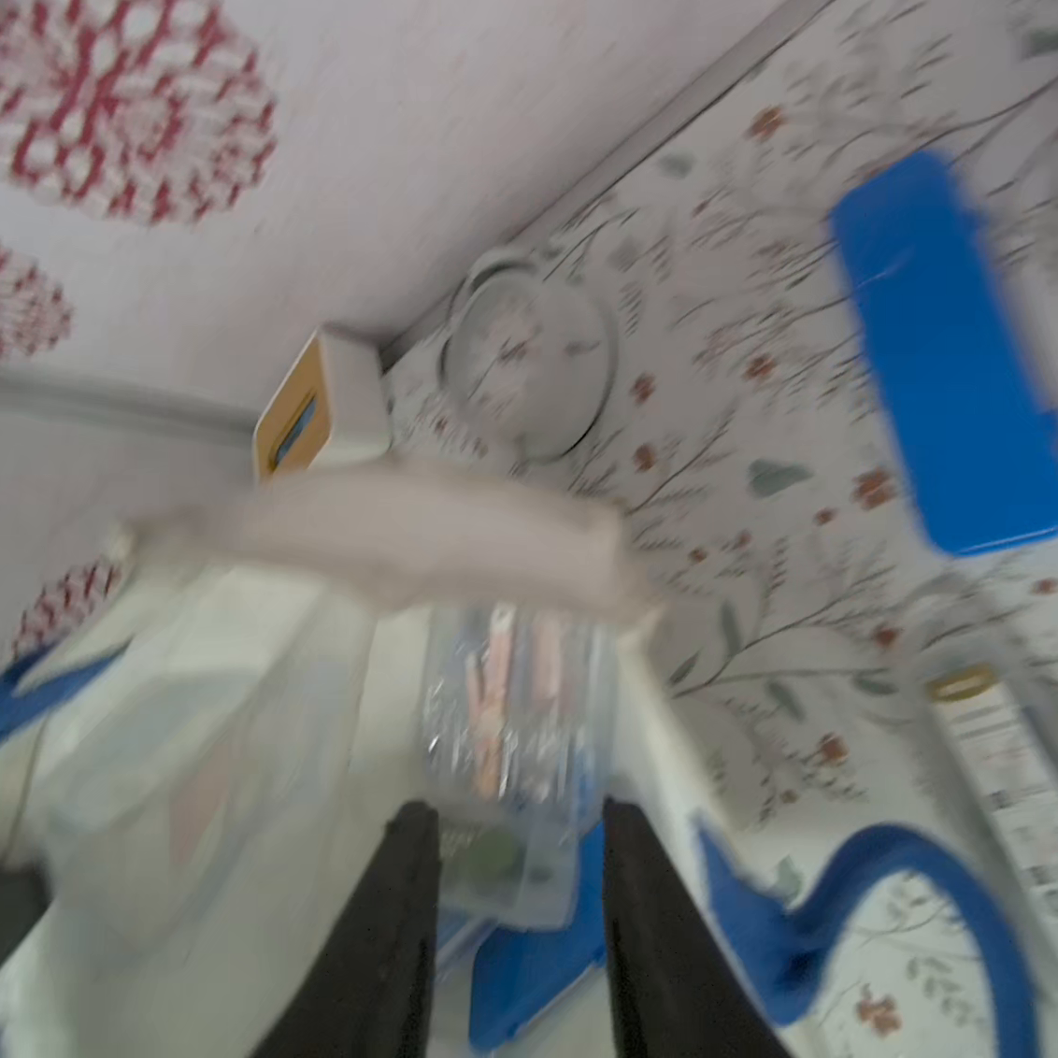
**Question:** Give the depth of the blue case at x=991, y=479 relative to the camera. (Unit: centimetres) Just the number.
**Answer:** 24.2

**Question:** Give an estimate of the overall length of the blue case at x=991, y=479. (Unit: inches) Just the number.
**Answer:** 6.4

